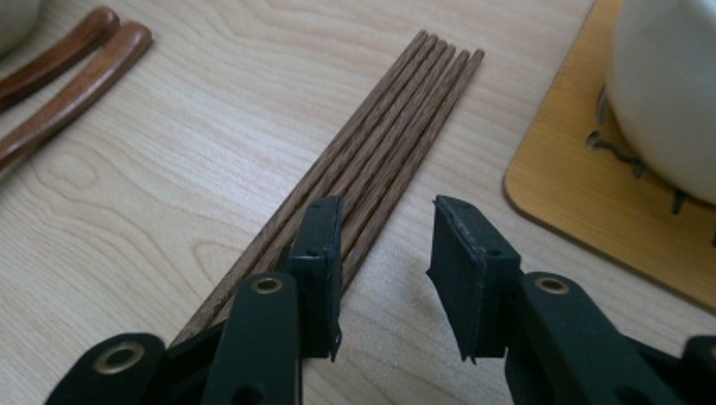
Input: In terms of distance to the camera, which is greater: the spot at 252,118 or the spot at 622,292?
Output: the spot at 252,118
Input: Depth of the spot at 265,194 from the viewer?
Output: 0.144 m
Input: Relative to the camera, is the spot at 480,206 nearer than the spot at 97,73?
Output: yes
